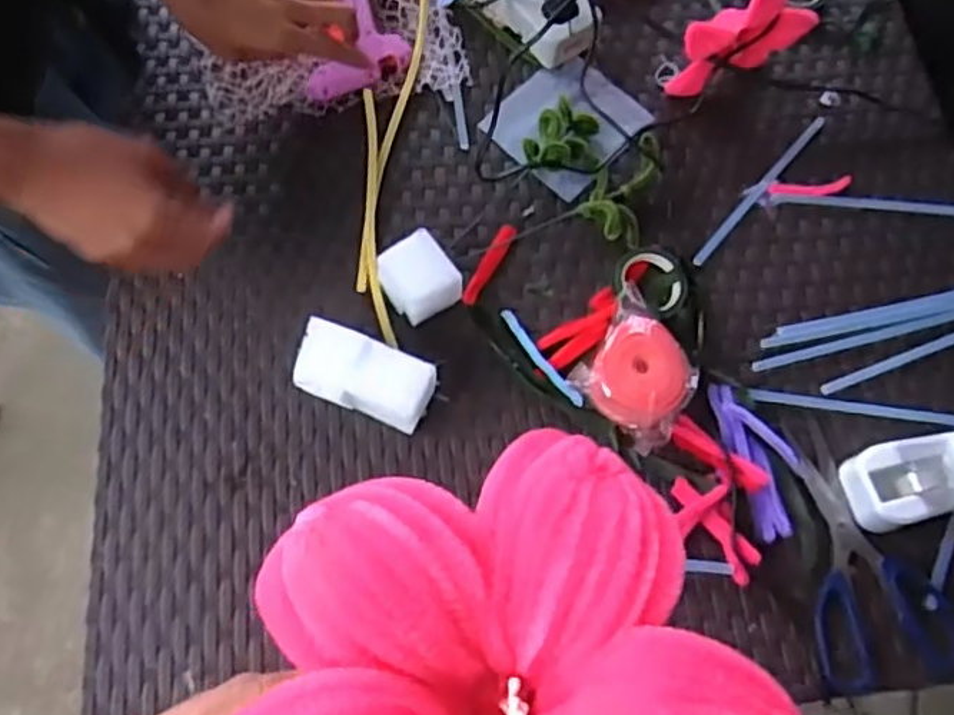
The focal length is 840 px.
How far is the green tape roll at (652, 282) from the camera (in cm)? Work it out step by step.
Edges: (619, 263), (687, 301)
Actual size ≈ 6.1 cm
Size in pixels = √((687 - 619)² + (301 - 263)²) = 78 px
Depth = focal length × actual size / size in pixels = 840 × 6.1 / 78 = 65.7 cm
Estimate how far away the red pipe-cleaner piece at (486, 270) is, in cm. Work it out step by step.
Edges: (512, 225), (465, 305)
Actual size ≈ 7.5 cm
Size in pixels = √((512 - 465)² + (305 - 225)²) = 93 px
Depth = focal length × actual size / size in pixels = 840 × 7.5 / 93 = 67.7 cm
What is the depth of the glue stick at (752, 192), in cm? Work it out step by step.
Edges: (826, 118), (692, 261)
Actual size ≈ 16.7 cm
Size in pixels = √((826 - 692)² + (261 - 118)²) = 196 px
Depth = focal length × actual size / size in pixels = 840 × 16.7 / 196 = 71.6 cm
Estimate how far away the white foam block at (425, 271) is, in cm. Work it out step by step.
Edges: (396, 242), (441, 313)
Actual size ≈ 6.5 cm
Size in pixels = √((441 - 396)² + (313 - 242)²) = 84 px
Depth = focal length × actual size / size in pixels = 840 × 6.5 / 84 = 65.0 cm
